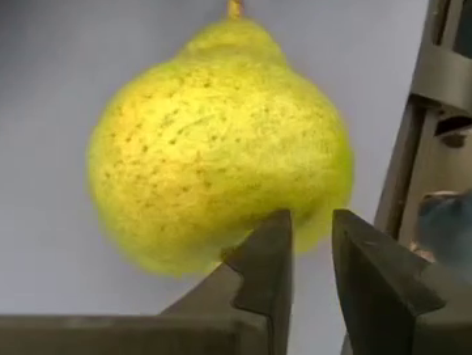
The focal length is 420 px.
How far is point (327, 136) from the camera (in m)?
0.124
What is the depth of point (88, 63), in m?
0.178
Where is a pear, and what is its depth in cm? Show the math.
Position in the image: (220, 149)
Endpoints: (120, 247), (315, 86)
Size in the image = √((315 − 120)² + (247 − 86)²) = 253 px
True size ≈ 7.4 cm
Distance from the camera = focal length × true size / size in the image = 420 × 7.4 / 253 = 12.3 cm
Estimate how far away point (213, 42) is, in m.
0.145
